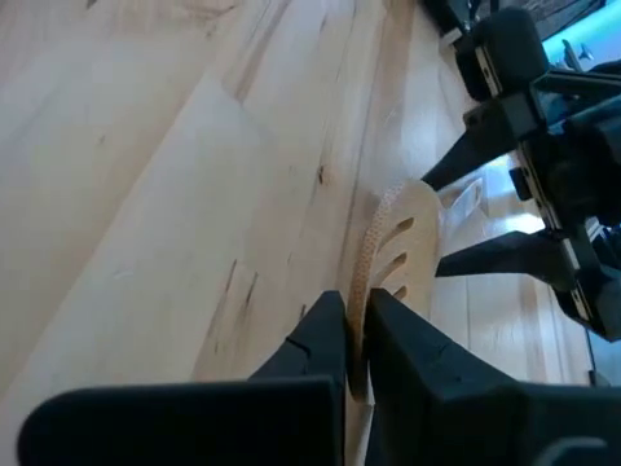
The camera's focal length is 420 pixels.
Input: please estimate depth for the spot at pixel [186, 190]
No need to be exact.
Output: around 0.15 m
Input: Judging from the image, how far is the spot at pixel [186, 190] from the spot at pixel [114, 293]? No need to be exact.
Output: around 0.05 m
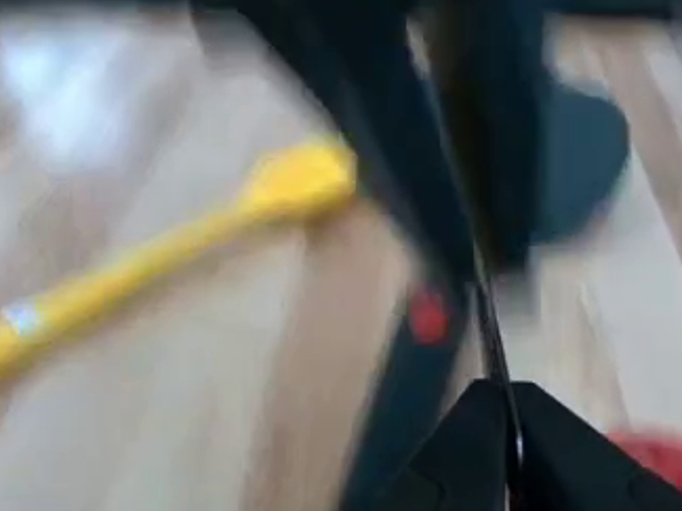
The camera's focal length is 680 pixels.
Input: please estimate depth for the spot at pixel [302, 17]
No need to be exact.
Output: around 0.11 m
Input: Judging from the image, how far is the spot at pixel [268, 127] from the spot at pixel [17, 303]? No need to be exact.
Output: around 0.17 m
